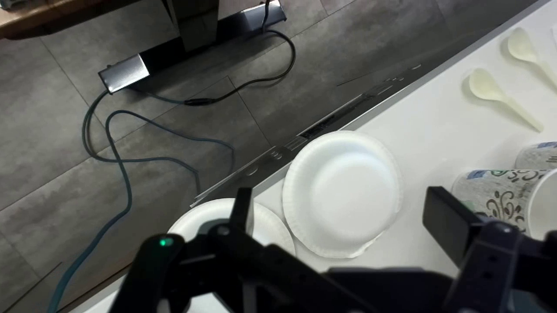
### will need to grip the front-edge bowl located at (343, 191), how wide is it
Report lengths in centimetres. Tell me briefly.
Something like 15 cm.

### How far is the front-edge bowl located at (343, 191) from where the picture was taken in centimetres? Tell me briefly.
Estimated at 34 cm.

